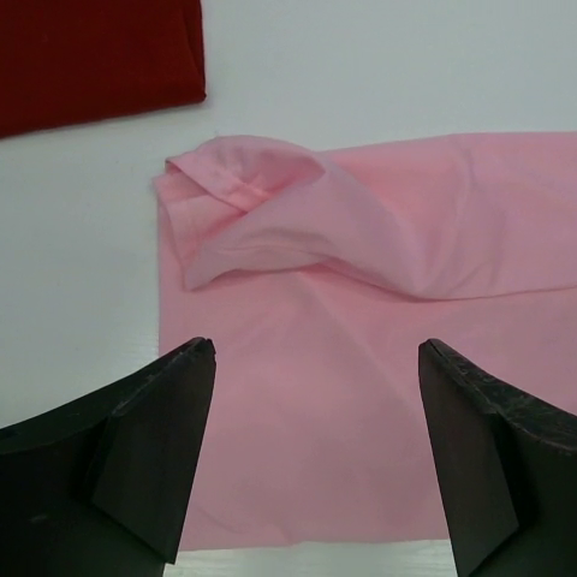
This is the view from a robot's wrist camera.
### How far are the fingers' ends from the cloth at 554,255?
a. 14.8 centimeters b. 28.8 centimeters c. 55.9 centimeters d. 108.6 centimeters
b. 28.8 centimeters

